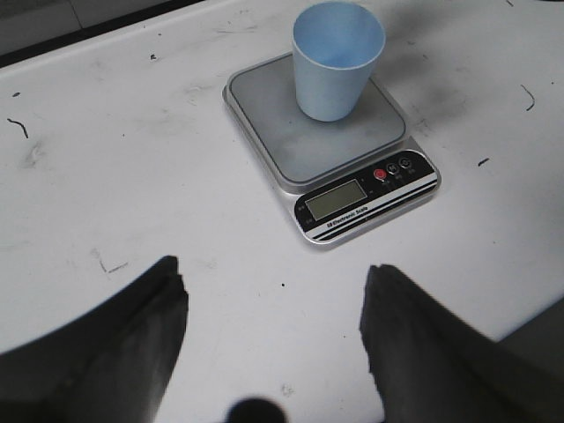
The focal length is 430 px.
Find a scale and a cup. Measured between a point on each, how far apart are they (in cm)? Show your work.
Scale: pixel (353, 172), depth ≈ 40.4 cm
Cup: pixel (339, 39), depth ≈ 38.7 cm
Gap in the image plane ≈ 11.9 cm
Depth gap = 40.4 - 38.7 = 1.7 cm
Straight-line distance = √(gap in the image plane² + depth gap²) = √(11.9² + 1.7²) = 12.0 cm
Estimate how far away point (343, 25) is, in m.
0.375
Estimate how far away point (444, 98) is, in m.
0.480
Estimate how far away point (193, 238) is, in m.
0.391
